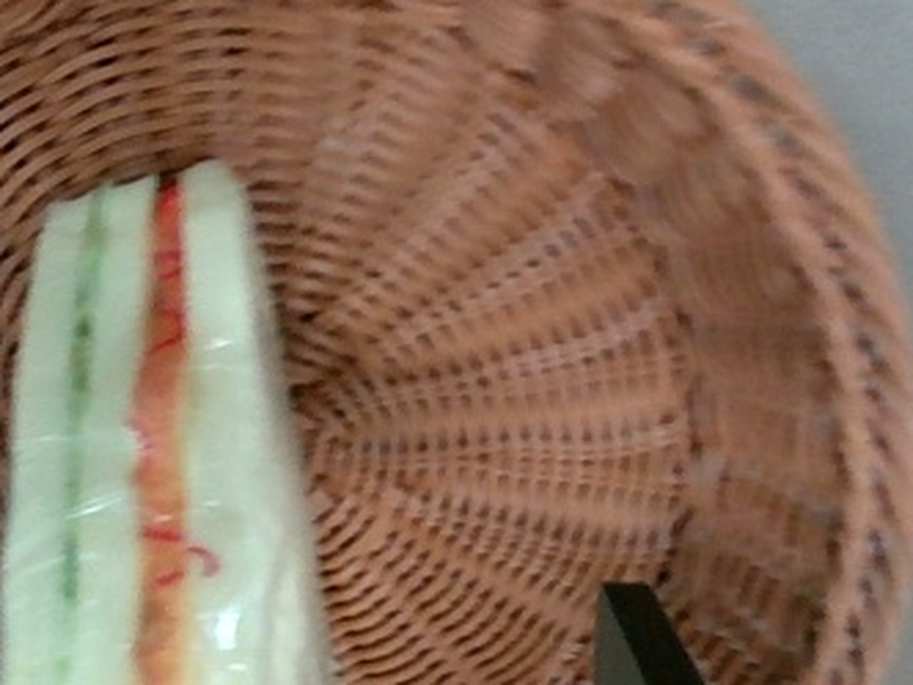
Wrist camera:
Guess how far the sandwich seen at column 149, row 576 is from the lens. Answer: Roughly 19.4 centimetres.
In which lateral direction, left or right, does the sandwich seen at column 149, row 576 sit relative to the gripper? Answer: Left.
